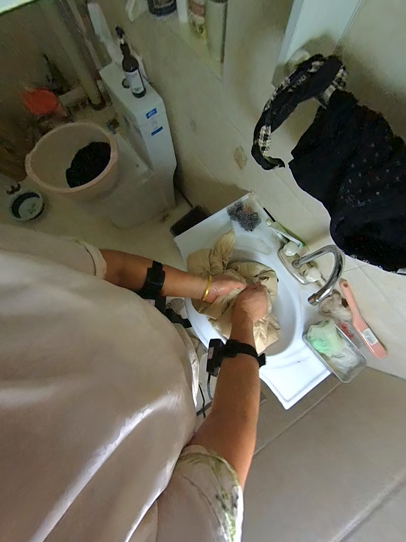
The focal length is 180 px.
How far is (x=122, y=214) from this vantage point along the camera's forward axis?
127.5 centimetres

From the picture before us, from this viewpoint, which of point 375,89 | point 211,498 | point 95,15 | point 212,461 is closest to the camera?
point 211,498

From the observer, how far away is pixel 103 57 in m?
0.807

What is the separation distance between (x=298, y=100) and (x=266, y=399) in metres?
0.994

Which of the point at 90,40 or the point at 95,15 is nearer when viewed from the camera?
the point at 95,15

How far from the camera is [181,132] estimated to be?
920mm

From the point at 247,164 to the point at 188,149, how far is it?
0.540 m

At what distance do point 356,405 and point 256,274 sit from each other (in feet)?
1.607

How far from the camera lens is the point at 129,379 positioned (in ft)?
0.596

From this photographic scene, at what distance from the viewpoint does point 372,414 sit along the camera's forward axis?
51.2cm

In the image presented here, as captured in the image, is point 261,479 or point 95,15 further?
point 95,15

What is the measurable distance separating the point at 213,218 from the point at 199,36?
0.512 metres

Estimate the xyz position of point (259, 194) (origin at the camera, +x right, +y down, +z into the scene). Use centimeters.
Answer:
(19.9, -26.9, 64.9)

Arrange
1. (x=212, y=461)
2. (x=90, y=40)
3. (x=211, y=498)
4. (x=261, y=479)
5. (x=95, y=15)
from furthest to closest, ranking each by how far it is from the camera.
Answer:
(x=90, y=40)
(x=95, y=15)
(x=261, y=479)
(x=212, y=461)
(x=211, y=498)

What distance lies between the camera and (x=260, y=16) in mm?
353

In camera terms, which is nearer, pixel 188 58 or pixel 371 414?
pixel 371 414

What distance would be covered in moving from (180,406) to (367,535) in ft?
1.514

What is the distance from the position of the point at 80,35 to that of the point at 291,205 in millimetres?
1013

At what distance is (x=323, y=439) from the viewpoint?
0.542 metres

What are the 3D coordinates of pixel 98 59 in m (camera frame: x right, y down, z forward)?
(-0.463, -0.933, 0.815)

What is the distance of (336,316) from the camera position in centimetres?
56.2

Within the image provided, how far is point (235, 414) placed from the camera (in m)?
0.262

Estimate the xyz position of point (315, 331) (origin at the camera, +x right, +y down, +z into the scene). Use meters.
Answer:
(0.309, 0.165, 0.506)
